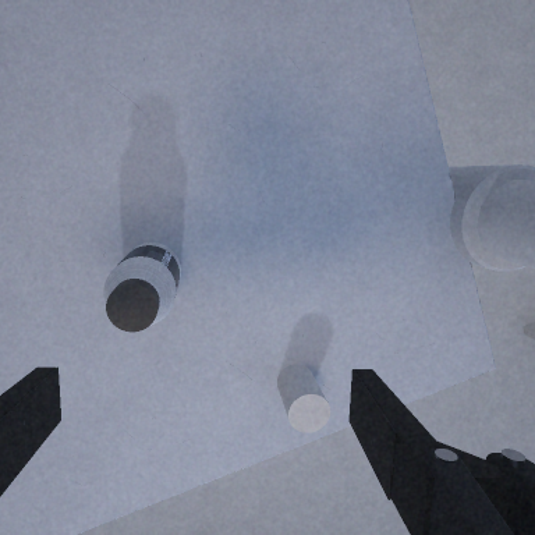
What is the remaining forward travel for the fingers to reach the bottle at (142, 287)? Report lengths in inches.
4.1 inches.

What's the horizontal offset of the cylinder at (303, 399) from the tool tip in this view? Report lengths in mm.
Right by 62 millimeters.

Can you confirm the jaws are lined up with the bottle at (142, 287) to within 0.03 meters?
No.

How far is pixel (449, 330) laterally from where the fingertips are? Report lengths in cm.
Right by 20.7 centimeters.

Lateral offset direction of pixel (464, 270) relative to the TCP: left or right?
Right.

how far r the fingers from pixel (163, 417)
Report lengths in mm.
253 millimeters.

